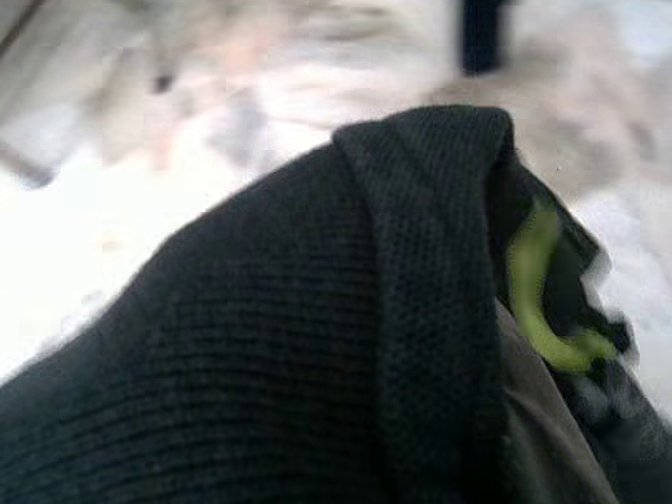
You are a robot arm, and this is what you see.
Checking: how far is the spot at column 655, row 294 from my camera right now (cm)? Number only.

69.7

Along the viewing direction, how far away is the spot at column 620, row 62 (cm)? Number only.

85.4

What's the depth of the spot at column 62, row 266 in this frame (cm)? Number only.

92.3

